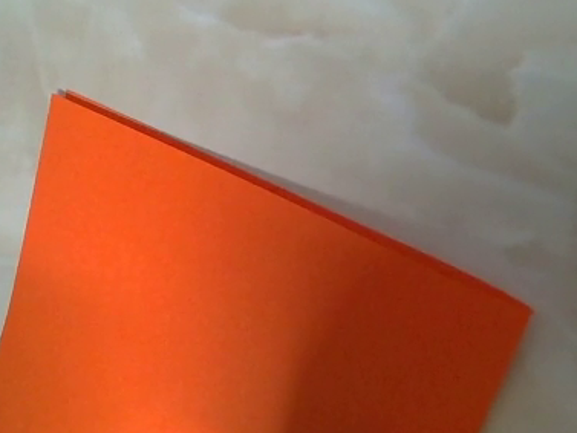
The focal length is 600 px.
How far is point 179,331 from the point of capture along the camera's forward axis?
0.355ft

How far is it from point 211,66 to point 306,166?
2.5 cm

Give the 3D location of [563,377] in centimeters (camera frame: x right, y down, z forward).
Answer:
(3.6, 2.1, 7.8)

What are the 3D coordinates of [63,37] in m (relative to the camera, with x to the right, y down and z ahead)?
(-0.045, -0.036, 0.122)

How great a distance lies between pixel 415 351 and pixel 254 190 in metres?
0.036

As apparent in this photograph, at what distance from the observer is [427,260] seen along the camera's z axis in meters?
0.086

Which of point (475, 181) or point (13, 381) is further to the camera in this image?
point (13, 381)

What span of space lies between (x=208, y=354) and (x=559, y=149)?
0.065m

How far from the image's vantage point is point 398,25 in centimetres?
8.8

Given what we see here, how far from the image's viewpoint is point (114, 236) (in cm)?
11.6

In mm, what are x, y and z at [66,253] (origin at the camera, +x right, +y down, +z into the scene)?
(-46, 8, 123)

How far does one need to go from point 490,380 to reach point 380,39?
0.167ft

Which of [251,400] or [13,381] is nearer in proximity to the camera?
[251,400]

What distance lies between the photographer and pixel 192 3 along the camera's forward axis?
0.347 ft

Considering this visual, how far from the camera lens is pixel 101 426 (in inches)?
4.71

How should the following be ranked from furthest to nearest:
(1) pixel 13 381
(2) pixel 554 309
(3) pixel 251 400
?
(1) pixel 13 381
(3) pixel 251 400
(2) pixel 554 309

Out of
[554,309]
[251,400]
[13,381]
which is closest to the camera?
[554,309]

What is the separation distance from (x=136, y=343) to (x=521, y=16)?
85 mm

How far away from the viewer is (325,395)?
0.094 m

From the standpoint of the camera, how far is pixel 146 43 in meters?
0.111

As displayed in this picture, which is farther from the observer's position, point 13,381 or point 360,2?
point 13,381

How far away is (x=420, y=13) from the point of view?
86 mm
